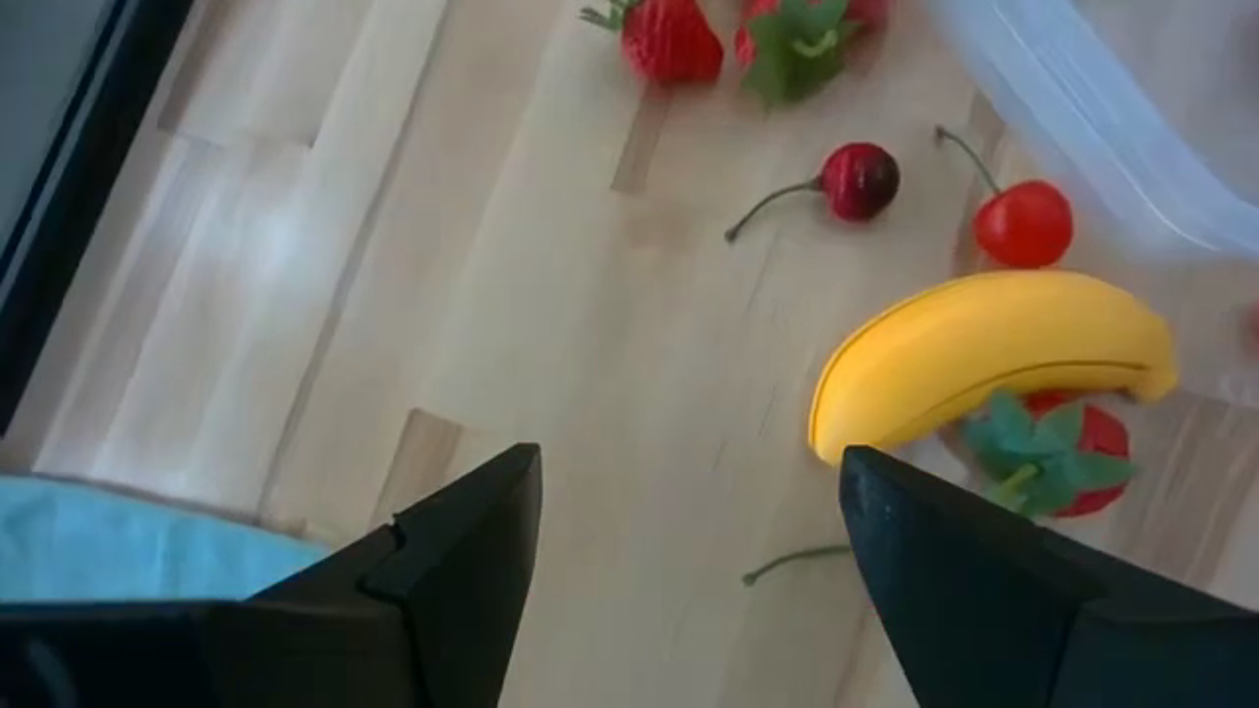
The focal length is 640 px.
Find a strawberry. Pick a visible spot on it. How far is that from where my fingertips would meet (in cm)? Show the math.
Where the fingertips would meet: at (694, 470), depth ≈ 11.0 cm
Strawberry: at (1047, 443), depth ≈ 15.7 cm
Ahead = object depth - fingertip depth = 15.7 - 11.0 = 4.7 cm
Right of the fingertips ≈ 9.3 cm
Down from the fingertips ≈ 0.2 cm
Straight-line distance = √(ahead² + right² + down²) = √(4.7² + 9.3² + 0.2²) = 10.4 cm
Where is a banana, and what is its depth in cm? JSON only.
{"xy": [1019, 331], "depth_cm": 16.0}
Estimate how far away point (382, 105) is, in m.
0.26
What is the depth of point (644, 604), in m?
0.20
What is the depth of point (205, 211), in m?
0.27
